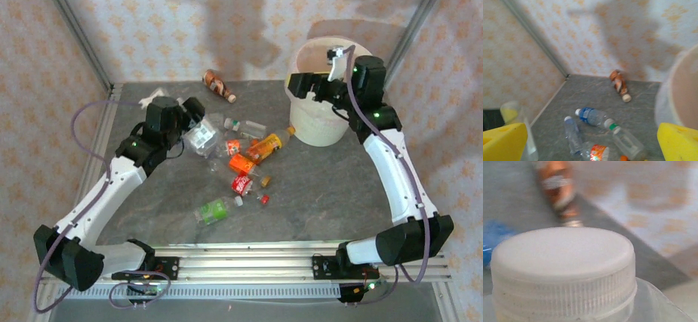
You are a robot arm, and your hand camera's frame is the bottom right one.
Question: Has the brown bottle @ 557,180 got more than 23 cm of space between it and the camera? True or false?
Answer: True.

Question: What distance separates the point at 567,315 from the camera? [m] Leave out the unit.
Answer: 0.071

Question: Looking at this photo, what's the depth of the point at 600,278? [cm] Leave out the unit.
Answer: 7.5

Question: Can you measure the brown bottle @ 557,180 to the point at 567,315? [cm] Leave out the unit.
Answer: 42.1

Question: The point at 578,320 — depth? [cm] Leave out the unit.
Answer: 7.1

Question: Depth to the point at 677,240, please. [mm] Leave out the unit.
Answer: 655

